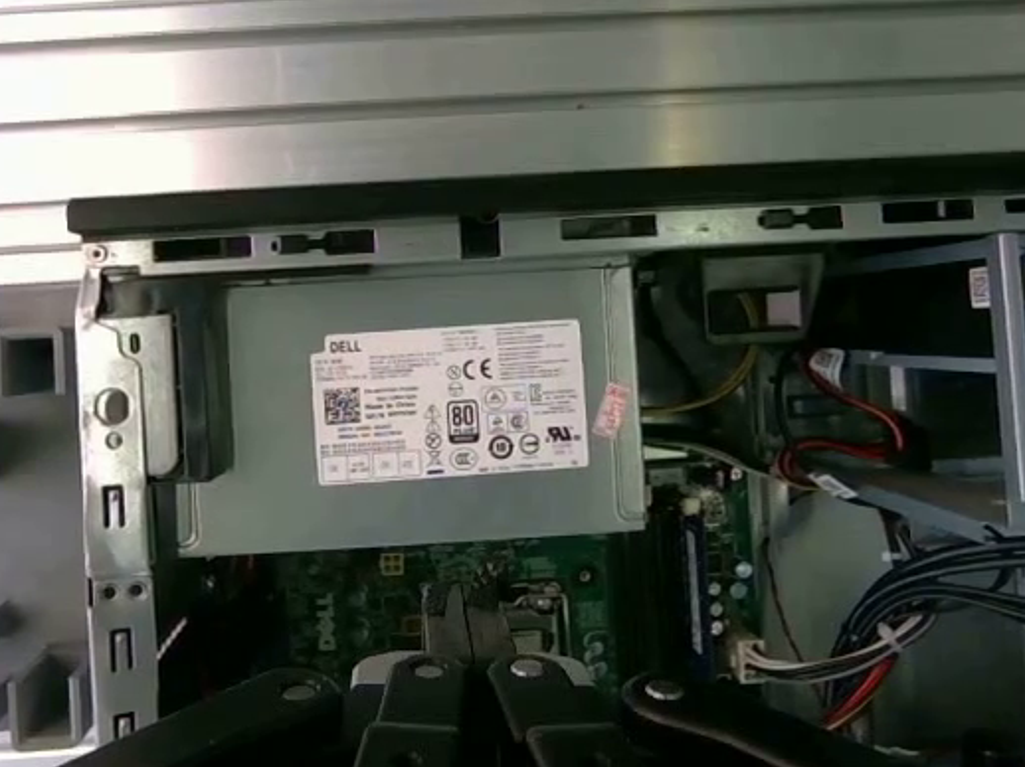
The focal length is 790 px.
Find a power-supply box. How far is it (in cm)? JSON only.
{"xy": [436, 420], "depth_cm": 22.2}
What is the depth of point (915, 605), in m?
0.31
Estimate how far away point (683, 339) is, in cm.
37.5
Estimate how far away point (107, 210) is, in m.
0.21
